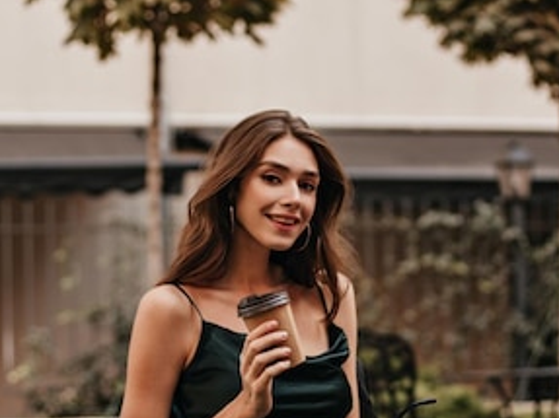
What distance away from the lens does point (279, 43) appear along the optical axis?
15.5 metres

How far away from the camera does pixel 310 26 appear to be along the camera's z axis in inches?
610

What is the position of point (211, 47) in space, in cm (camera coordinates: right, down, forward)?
(-70, -166, 1531)

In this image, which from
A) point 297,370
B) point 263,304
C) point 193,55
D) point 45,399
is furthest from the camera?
point 193,55

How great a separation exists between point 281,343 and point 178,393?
58 centimetres

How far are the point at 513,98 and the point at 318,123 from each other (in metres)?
2.19

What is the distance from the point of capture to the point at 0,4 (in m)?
14.9

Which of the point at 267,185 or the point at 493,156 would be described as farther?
the point at 493,156

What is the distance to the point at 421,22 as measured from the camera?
622 inches

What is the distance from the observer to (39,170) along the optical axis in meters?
12.9

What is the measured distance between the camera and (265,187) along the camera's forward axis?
10.4 ft

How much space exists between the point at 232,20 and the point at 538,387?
299 cm

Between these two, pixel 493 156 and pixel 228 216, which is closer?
pixel 228 216

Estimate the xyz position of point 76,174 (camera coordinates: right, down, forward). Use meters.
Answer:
(-1.76, -0.30, 12.96)

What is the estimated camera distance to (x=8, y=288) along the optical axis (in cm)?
1429

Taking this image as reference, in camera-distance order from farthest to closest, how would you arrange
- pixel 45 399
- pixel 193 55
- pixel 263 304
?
pixel 193 55 > pixel 45 399 > pixel 263 304

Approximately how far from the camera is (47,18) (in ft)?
49.4

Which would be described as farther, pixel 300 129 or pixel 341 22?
pixel 341 22

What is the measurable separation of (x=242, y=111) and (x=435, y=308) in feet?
9.31

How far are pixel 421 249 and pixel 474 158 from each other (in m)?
1.08

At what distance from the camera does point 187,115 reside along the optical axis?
49.7ft

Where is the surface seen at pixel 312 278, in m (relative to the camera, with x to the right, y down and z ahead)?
(0.08, 0.16, 3.41)

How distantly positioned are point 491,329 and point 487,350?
0.22 m
